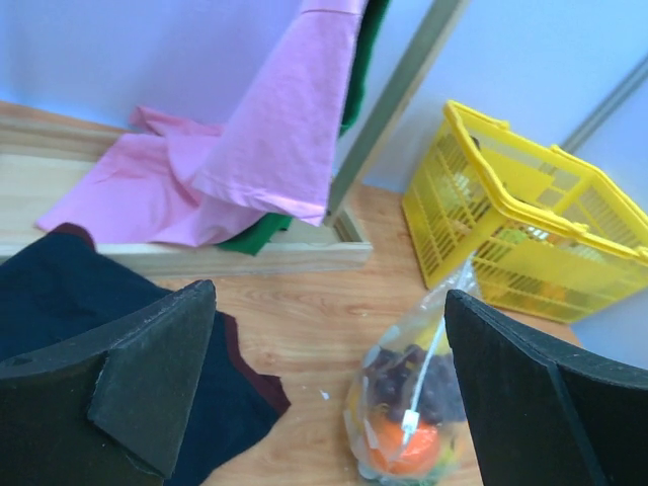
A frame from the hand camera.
1. Quick one: depth of the surface at 318,192? In meters, please. Answer in a sentence.
The surface at 318,192 lies at roughly 0.369 m from the camera.
2. Say the depth of the surface at 606,25. In meters, please. Answer in a sentence.
Relative to the camera, the surface at 606,25 sits at a depth of 0.758 m.
3. For the surface at 109,129 and the surface at 219,317, which is farther from the camera? Answer in a sentence.
Between the surface at 109,129 and the surface at 219,317, the one lying at greater depth is the surface at 109,129.
4. Work out how far the surface at 246,360 is from the camera's viewpoint. In meters, please. Answer in a sentence.
Measured from the camera, the surface at 246,360 is 0.484 m away.
5. How far is the surface at 82,85 from me, looking through this camera? In meters, please. Answer in a sentence.
Measured from the camera, the surface at 82,85 is 0.630 m away.
